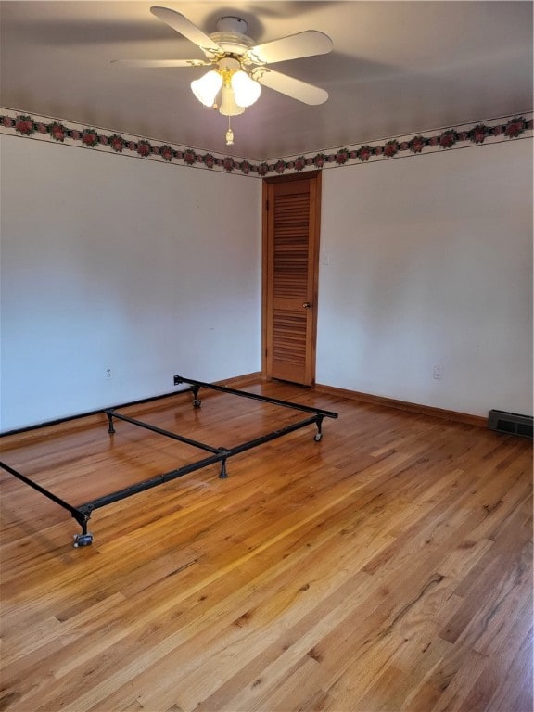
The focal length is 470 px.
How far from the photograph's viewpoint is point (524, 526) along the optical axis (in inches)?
96.7

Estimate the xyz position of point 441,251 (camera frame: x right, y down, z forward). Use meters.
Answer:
(1.49, -0.89, 4.00)

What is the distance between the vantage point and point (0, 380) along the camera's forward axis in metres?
3.46

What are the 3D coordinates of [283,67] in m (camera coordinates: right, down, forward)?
(0.09, -1.55, 2.52)

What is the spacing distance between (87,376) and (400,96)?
3.15 meters

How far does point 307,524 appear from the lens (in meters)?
2.47

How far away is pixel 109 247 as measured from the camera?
3.98 m

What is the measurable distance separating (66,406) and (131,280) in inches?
47.7

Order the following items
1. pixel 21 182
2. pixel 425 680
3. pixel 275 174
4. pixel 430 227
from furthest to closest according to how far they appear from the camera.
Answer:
pixel 275 174
pixel 430 227
pixel 21 182
pixel 425 680

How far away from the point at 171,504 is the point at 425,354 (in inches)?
105

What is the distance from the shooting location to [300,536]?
7.75 ft

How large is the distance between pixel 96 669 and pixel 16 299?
272 centimetres

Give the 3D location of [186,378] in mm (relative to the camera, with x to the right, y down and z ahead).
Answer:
(-805, 228, 4699)

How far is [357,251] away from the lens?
4566 millimetres

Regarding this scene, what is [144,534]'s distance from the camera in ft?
7.78

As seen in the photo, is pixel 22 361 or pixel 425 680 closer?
pixel 425 680

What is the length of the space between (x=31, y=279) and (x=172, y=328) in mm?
1368

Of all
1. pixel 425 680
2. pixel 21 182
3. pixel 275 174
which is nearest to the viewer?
pixel 425 680

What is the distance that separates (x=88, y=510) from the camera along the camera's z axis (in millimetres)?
2252

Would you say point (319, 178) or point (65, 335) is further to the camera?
point (319, 178)

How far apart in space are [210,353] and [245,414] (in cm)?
99

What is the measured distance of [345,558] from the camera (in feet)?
7.16
